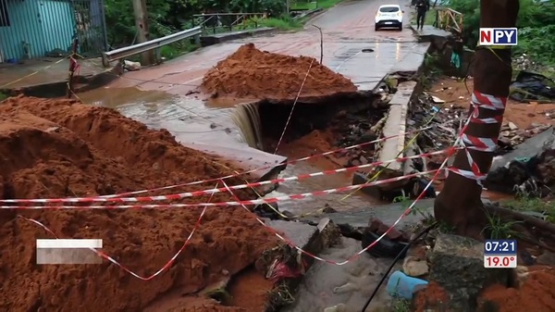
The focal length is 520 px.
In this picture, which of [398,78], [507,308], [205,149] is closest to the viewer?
[507,308]

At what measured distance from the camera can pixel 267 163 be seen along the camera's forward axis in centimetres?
621

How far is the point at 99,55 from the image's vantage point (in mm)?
16281

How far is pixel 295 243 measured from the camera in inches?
163

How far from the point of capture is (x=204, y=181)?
4676 mm

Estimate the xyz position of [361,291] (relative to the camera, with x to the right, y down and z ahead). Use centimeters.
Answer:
(64, 102, 395)

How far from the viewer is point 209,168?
17.4ft

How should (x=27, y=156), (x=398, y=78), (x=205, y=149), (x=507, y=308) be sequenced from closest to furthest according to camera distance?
1. (x=507, y=308)
2. (x=27, y=156)
3. (x=205, y=149)
4. (x=398, y=78)

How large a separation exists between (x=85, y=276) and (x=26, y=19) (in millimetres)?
12692

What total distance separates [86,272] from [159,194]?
1099mm

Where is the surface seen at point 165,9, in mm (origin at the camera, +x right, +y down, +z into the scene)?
(-5148, -6695, 23844)

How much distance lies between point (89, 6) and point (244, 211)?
13.9 meters

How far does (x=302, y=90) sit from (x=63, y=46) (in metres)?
8.57

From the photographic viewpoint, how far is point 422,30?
867 inches

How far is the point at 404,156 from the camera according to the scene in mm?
8305

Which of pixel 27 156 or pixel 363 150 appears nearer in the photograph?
pixel 27 156

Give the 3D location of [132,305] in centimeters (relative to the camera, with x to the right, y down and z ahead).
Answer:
(-96, 99, 344)

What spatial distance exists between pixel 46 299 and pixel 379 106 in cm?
882

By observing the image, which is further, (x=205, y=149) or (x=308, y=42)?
(x=308, y=42)

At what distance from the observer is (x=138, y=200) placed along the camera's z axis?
12.4 feet

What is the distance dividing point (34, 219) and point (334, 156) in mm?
7383

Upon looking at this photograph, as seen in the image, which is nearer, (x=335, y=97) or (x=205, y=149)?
(x=205, y=149)

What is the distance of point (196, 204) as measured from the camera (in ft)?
14.0
